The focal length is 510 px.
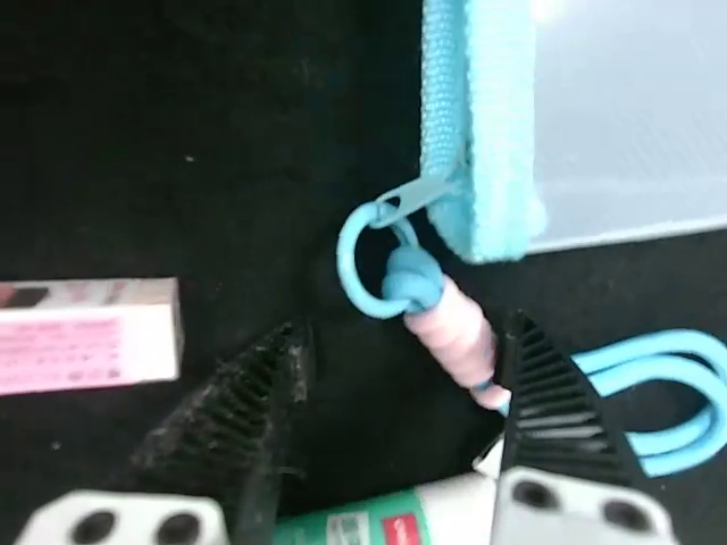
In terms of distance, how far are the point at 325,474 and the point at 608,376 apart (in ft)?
0.28

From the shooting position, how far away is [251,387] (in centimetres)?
10.4

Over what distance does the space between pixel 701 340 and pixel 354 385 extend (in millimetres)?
105

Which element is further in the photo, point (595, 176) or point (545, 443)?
point (595, 176)

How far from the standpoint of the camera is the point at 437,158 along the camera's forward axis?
10.6cm

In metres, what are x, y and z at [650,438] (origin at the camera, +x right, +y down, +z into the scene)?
(0.094, 0.056, 0.166)

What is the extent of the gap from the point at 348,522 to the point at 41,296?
0.314ft

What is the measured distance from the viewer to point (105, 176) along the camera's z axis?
0.11 m

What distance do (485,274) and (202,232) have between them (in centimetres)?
7.3

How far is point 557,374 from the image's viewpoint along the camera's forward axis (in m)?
0.10

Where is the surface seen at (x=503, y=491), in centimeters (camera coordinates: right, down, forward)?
(2.2, 3.3, 7.7)

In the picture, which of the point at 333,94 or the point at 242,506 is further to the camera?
the point at 333,94

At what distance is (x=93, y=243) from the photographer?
11.2cm

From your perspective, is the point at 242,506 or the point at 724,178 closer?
the point at 242,506

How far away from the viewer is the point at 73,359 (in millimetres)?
104

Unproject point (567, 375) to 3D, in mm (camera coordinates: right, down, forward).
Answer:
(42, 22, 104)

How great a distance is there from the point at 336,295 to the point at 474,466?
0.07m

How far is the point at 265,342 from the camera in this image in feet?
0.39

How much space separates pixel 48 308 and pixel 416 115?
8.8cm

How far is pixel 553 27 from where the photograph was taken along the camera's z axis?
12.1 centimetres

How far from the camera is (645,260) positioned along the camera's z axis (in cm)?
14.8
